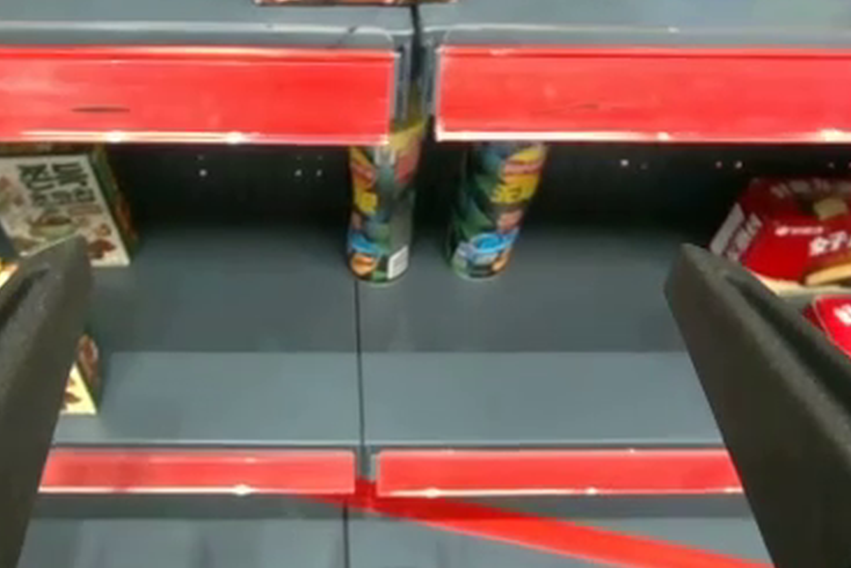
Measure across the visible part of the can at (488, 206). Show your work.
Actual span ≈ 6.0 cm
Edge pixels: (455, 200), (523, 214)
Apparent span = √((523 - 455)² + (214 - 200)²) = 69 px
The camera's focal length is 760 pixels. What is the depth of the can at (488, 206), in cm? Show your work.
Distance = focal length × actual span / apparent span = 760 × 6.0 / 69 = 66.1 cm
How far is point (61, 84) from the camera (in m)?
0.330
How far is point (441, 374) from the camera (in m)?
0.654
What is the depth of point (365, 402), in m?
0.638
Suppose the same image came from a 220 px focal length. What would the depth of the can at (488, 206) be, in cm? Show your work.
Distance = focal length × actual span / apparent span = 220 × 6.0 / 69 = 19.1 cm
